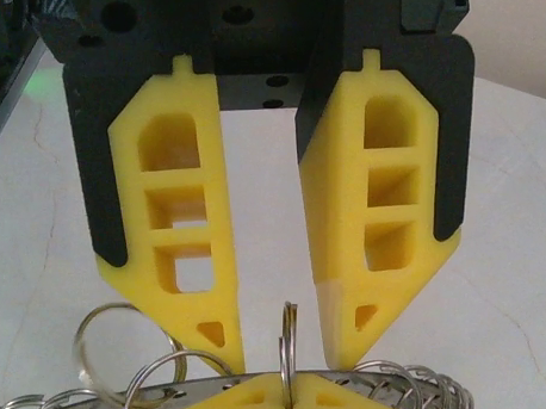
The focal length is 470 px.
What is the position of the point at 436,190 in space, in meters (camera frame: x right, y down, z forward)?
(0.034, -0.003, 0.095)

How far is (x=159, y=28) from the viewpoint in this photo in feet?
0.289

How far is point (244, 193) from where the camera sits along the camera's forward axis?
370 mm

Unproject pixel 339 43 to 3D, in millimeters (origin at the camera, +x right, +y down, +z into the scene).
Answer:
(13, -31, 93)

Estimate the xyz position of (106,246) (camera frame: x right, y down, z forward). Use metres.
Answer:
(-0.031, 0.008, 0.088)

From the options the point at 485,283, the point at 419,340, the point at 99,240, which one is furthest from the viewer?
the point at 485,283

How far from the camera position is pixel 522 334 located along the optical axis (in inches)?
14.17

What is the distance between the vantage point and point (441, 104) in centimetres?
9.3

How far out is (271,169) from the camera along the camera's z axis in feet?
1.305

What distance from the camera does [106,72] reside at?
0.086m

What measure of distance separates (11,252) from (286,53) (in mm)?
234

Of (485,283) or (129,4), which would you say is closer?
(129,4)

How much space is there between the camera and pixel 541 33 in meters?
0.688

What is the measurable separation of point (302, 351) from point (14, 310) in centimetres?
16.8

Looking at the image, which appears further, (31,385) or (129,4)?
(31,385)

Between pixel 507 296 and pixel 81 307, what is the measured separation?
12.93 inches

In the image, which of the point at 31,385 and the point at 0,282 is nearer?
the point at 31,385

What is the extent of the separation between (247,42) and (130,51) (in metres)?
0.036

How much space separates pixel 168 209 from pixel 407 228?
5.1 centimetres

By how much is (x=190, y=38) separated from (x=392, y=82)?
1.56 inches

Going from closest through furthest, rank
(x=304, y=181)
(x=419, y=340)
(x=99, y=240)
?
(x=99, y=240) < (x=304, y=181) < (x=419, y=340)

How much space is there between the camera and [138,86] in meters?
0.087

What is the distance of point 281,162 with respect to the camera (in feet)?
1.337
